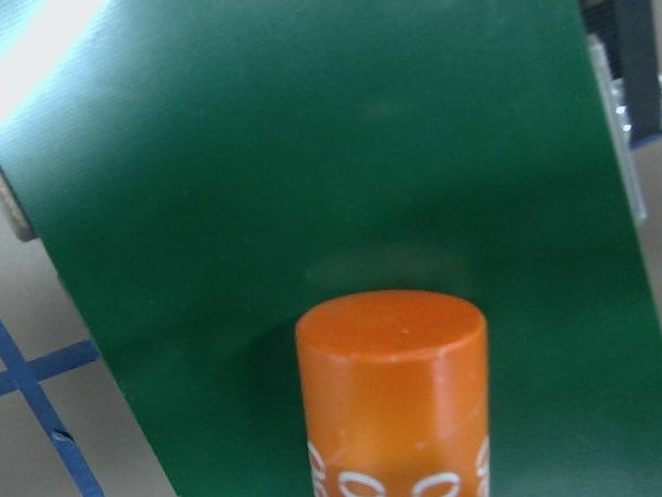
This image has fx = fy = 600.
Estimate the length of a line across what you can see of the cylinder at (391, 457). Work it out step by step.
Physical size ≈ 4.3 cm
Endpoints: (310, 458), (488, 456)
Apparent size = sqrt((488 - 310)^2 + (458 - 456)^2) = 178 px
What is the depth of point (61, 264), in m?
0.169
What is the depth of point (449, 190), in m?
0.155
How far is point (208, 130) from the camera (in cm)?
15.5
